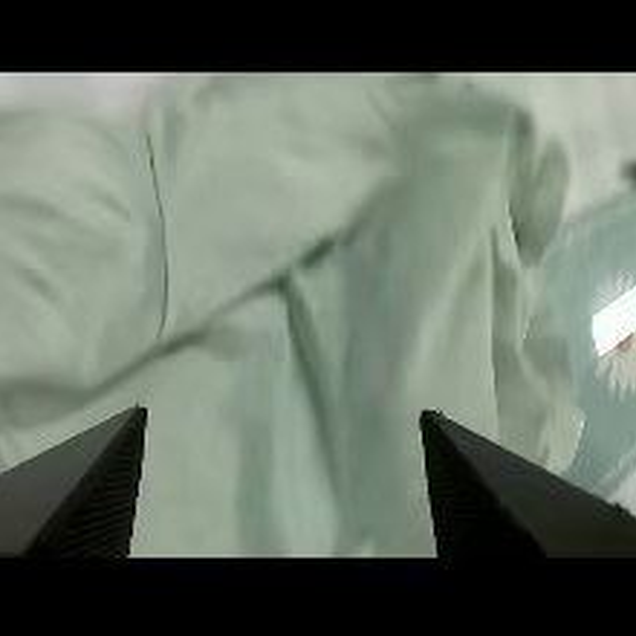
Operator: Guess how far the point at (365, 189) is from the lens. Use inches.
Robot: Around 18.1 inches.
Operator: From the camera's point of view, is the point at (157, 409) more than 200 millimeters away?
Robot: Yes.
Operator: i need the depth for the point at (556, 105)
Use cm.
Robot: About 59.7 centimeters from the camera.
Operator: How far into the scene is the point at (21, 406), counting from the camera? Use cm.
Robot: Roughly 31.2 centimeters from the viewpoint.
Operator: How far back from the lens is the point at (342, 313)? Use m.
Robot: I'd estimate 0.439 meters.
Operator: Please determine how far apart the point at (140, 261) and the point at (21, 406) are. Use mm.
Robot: Roughly 93 millimeters in a straight line.
